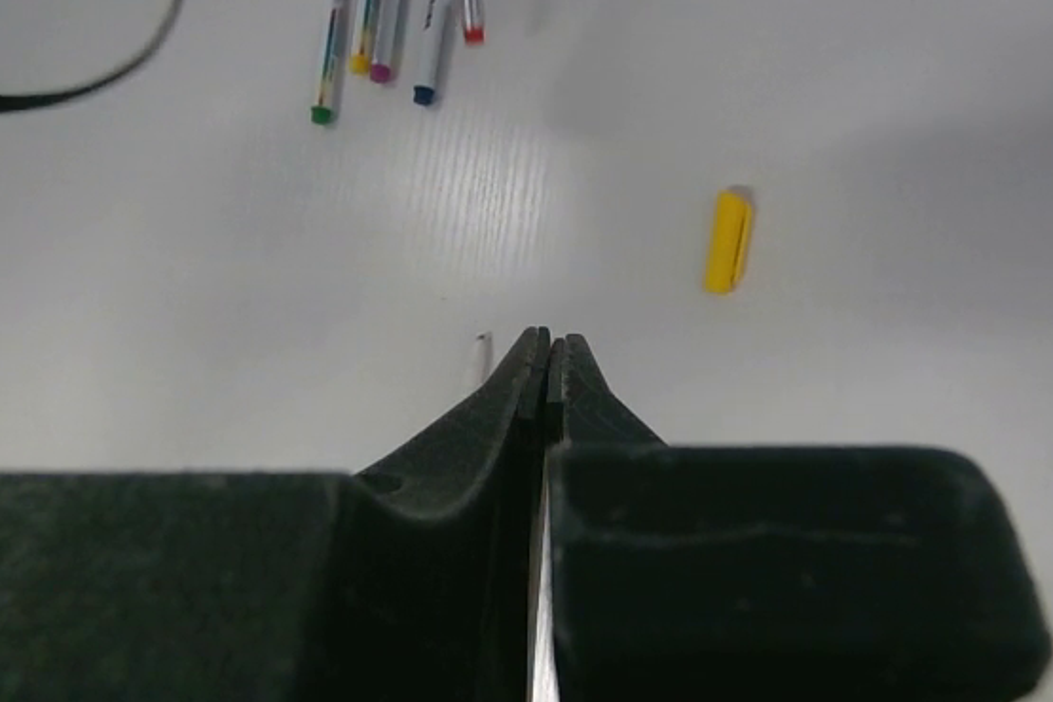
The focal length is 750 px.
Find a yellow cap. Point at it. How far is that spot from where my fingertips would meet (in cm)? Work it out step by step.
Where the fingertips would meet: pixel (568, 340), depth ≈ 14.9 cm
Yellow cap: pixel (735, 213), depth ≈ 30.8 cm
Forward = object depth - fingertip depth = 30.8 - 14.9 = 15.9 cm
Right of the fingertips ≈ 6.6 cm
Down from the fingertips ≈ -3.5 cm
Straight-line distance = sqrt(forward^2 + right^2 + down^2) = sqrt(15.9^2 + 6.6^2 + (-3.5)^2) = 17.6 cm
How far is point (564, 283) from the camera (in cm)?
33.8
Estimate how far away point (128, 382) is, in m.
0.429
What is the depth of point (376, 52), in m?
0.393
